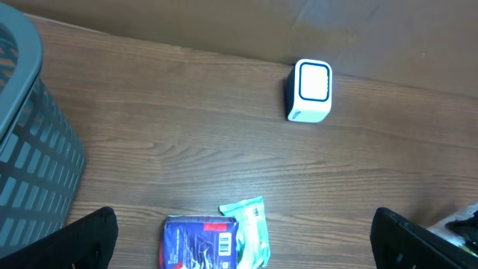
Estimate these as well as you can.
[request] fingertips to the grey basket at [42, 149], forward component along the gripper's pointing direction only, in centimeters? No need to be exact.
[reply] 18 centimeters
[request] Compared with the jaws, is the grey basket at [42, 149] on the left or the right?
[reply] Left
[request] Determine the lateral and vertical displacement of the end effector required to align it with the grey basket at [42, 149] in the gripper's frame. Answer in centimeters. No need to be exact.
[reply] 24 centimeters to the left, 7 centimeters down
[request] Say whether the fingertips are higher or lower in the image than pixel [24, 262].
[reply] Higher
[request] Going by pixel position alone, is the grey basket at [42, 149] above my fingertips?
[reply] Yes
